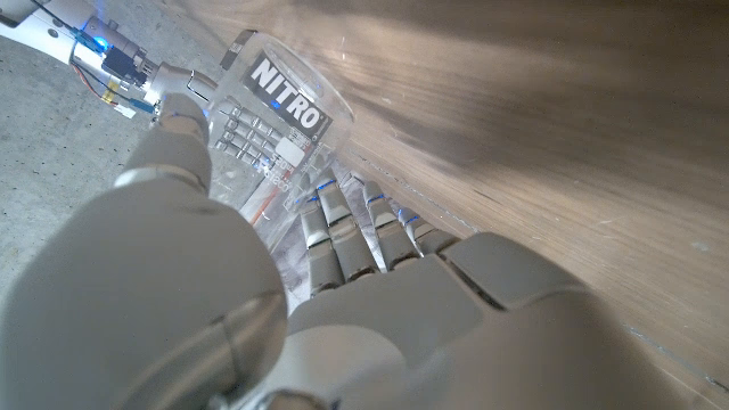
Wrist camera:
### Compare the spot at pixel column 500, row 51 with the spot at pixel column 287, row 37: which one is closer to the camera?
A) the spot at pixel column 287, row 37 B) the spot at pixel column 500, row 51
B

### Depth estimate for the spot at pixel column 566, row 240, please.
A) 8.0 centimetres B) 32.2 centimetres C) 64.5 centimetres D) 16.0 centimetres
D

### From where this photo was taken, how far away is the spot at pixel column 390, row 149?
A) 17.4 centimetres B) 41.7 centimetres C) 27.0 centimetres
C

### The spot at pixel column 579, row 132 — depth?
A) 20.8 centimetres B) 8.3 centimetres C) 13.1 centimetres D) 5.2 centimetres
B

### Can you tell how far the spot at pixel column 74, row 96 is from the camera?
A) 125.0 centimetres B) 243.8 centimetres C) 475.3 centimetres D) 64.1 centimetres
D

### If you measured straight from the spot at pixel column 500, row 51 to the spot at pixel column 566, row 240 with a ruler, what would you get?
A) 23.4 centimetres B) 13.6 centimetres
B

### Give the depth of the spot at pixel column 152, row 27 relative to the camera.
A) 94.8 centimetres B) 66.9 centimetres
B

